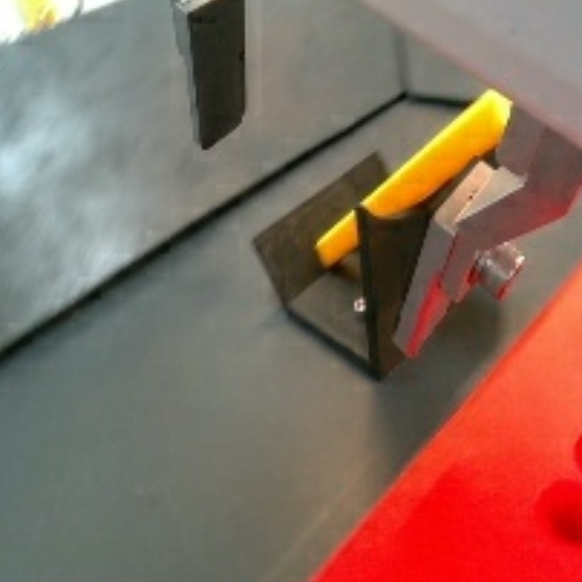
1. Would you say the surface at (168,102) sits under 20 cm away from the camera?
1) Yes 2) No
2
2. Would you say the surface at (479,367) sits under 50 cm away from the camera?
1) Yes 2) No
1
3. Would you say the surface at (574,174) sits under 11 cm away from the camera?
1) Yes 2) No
1
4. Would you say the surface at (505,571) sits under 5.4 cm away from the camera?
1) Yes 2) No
2
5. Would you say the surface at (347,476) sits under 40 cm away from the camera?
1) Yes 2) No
1
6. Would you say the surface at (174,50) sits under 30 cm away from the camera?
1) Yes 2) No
2
